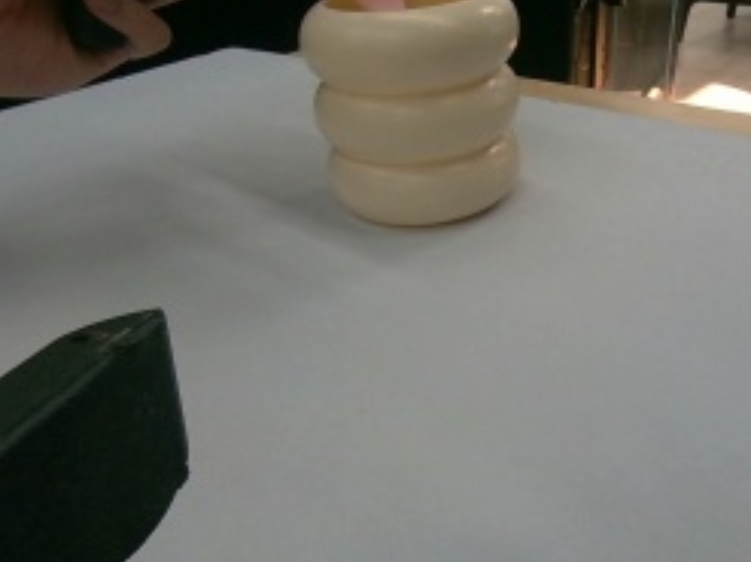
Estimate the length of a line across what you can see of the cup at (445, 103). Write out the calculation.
Real size: about 9.8 cm
Opposite edges: (314, 103), (518, 103)
Size in the image = 518 - 314 = 204 px
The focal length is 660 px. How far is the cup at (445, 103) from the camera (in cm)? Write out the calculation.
Depth = focal length * real size / size in the image = 660 * 9.8 / 204 = 31.7 cm
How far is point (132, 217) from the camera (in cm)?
37.0
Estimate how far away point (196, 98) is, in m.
0.552
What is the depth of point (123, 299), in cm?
30.0
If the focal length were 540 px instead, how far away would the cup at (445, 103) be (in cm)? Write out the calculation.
Depth = focal length * real size / size in the image = 540 * 9.8 / 204 = 25.9 cm
